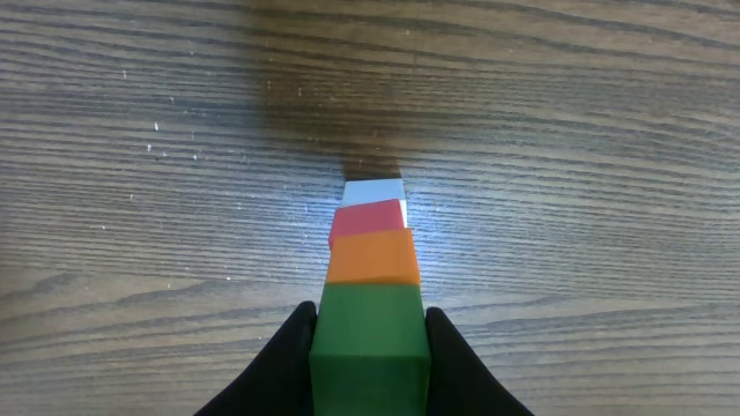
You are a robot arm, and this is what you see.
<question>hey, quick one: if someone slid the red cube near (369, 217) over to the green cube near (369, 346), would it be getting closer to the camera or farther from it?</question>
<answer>closer</answer>
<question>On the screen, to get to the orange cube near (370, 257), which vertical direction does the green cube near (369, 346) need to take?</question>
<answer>up</answer>
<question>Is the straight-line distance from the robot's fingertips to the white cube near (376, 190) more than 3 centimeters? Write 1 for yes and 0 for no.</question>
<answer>1</answer>
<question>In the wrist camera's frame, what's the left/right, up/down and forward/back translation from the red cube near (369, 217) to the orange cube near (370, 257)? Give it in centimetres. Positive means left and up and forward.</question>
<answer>+0.0, -1.1, -2.2</answer>
